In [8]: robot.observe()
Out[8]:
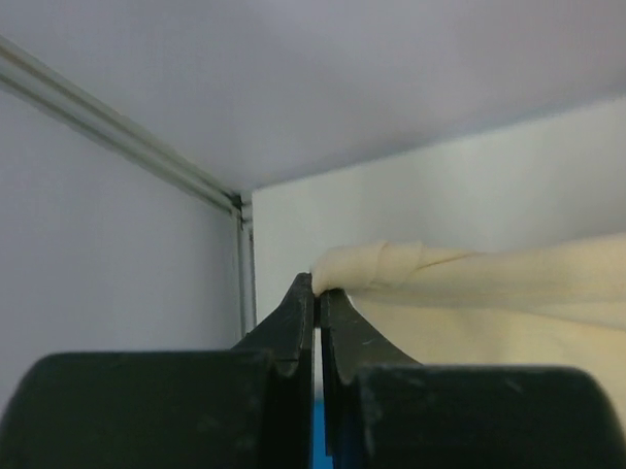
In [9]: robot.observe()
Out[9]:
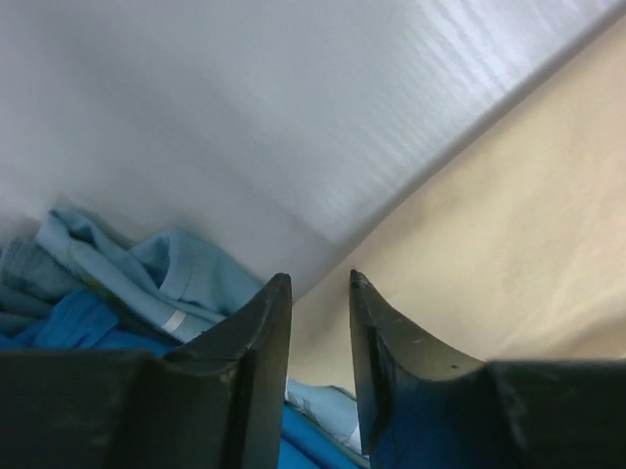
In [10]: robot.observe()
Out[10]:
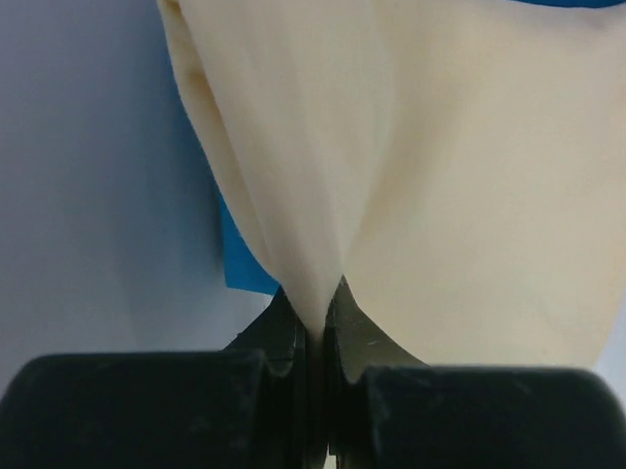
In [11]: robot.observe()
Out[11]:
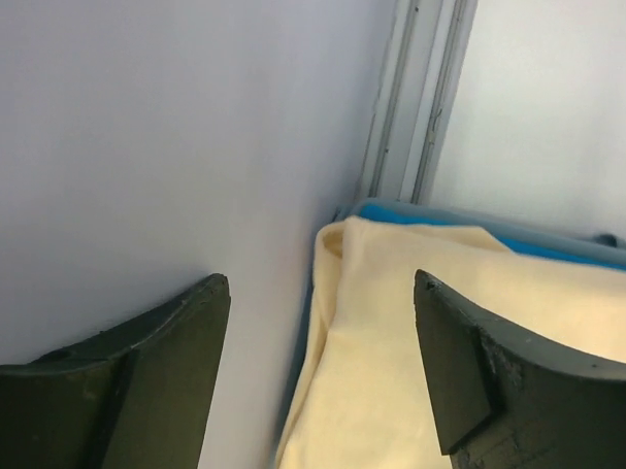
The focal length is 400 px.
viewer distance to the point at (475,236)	24.9 cm.
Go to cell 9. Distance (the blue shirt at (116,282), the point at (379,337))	11.3 cm.
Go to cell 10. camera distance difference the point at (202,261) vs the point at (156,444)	26.1 cm.
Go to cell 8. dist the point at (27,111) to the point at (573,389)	49.2 cm.
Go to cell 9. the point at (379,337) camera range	8.6 cm.
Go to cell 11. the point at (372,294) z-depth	24.9 cm.
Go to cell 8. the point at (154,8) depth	34.3 cm.
